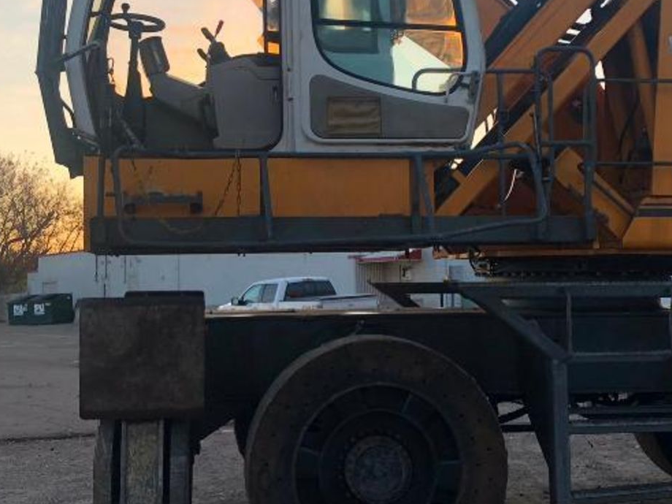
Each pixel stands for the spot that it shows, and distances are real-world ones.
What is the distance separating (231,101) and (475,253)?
2113 mm

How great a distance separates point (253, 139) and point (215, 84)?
1.13 feet

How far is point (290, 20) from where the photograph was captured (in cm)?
549

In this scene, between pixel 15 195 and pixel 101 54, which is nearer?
pixel 101 54

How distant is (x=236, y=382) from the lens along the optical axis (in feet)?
20.2

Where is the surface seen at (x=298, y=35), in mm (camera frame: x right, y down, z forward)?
(-186, -1073, 5482)

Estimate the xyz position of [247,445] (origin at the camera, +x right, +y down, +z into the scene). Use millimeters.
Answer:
(-440, 965, 5621)

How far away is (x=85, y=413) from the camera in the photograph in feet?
18.1

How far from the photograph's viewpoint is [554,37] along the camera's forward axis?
613 cm

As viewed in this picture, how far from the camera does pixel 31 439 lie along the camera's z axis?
11816mm

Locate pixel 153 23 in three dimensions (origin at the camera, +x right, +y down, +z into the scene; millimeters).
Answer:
(-919, -1157, 5617)

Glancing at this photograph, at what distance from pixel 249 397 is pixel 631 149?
2.60 meters

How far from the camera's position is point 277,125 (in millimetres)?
5591

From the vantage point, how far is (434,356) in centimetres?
566

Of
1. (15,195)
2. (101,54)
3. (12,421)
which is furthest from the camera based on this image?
(15,195)

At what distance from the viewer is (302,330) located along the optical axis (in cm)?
613

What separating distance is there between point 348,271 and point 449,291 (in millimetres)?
27076

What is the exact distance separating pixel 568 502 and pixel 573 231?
1.40 meters

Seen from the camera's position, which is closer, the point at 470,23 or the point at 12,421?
the point at 470,23

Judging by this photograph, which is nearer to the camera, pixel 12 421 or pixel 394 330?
pixel 394 330

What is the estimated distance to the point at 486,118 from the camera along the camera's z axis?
593 cm

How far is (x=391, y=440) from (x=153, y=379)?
4.02 ft

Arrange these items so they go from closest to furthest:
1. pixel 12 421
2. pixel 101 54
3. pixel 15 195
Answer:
pixel 101 54
pixel 12 421
pixel 15 195
